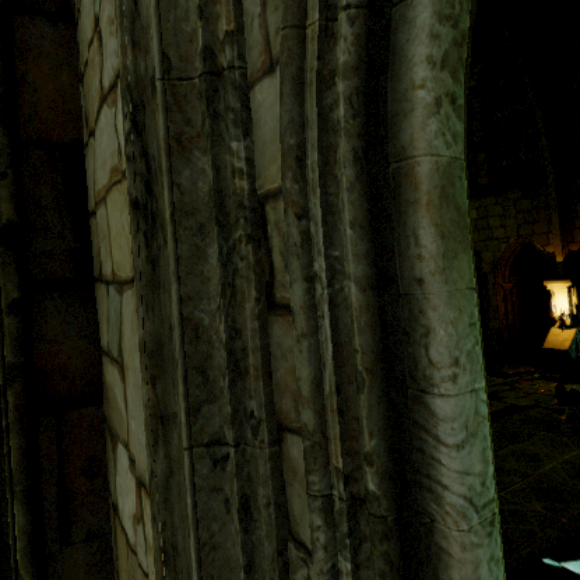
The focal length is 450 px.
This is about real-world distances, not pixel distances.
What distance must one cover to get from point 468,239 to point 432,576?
79cm

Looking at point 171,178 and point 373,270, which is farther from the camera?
point 171,178

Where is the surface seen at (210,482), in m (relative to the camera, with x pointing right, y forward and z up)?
(-0.25, 1.44, -0.59)

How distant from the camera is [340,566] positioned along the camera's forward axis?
1.15 metres

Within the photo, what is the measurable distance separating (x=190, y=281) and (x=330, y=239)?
1.74 ft

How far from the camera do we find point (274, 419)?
1394 millimetres

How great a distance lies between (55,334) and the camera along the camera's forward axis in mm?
2287

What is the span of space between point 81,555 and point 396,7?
8.90 feet

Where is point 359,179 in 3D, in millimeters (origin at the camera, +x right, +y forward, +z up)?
(159, 998, 253)

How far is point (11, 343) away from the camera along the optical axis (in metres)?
2.15

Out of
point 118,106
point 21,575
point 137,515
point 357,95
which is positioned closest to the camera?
point 357,95

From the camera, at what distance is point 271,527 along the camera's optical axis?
1.40 metres

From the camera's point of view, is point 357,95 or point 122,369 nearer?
point 357,95

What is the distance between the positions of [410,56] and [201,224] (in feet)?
2.54

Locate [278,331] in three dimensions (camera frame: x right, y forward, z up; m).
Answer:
(-0.03, 1.33, -0.12)

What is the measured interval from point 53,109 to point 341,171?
195 cm

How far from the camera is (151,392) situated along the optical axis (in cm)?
139

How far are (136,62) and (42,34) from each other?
133 centimetres

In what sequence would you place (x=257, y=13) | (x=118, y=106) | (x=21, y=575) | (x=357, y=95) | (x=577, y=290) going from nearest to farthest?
(x=357, y=95)
(x=257, y=13)
(x=118, y=106)
(x=21, y=575)
(x=577, y=290)

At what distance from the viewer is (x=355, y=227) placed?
1004 mm

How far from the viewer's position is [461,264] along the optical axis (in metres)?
1.02

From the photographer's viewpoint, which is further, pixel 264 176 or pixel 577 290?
pixel 577 290

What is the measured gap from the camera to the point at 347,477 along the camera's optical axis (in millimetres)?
1109
